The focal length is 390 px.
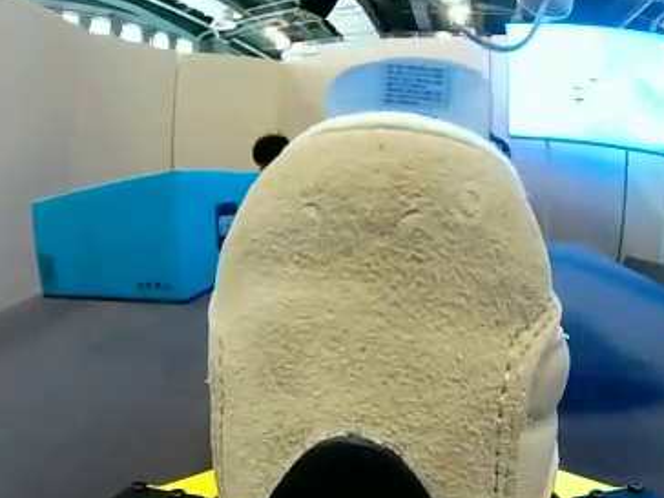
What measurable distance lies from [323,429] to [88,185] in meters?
2.26

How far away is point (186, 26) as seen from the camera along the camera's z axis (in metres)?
4.16

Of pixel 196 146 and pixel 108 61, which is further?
pixel 196 146

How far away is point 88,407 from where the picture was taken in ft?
0.61

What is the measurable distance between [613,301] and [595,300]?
25 mm

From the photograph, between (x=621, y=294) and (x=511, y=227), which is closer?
(x=511, y=227)

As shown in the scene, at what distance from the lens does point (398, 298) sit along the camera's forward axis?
6.1 centimetres

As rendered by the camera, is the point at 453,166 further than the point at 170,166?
No

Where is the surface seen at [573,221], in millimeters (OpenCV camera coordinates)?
(1275, -197, 1784)

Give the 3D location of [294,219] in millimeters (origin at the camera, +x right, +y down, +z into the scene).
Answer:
(-7, -5, 69)

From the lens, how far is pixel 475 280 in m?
0.06

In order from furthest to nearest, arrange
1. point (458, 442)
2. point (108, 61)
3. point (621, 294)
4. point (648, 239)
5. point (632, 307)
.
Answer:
point (108, 61), point (648, 239), point (621, 294), point (632, 307), point (458, 442)

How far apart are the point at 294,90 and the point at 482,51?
1297 millimetres

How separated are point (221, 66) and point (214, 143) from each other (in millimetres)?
551

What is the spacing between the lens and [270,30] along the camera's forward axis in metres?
4.64

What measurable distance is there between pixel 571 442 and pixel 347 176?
168 millimetres

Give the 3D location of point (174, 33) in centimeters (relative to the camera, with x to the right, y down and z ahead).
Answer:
(-206.4, -279.5, 407.3)

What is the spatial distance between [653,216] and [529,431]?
2184mm

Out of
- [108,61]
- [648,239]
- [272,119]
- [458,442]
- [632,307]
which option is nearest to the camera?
[458,442]

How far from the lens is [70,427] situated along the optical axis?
0.16 m

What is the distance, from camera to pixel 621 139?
1.42m

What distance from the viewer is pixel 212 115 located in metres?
2.43

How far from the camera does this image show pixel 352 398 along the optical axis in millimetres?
58
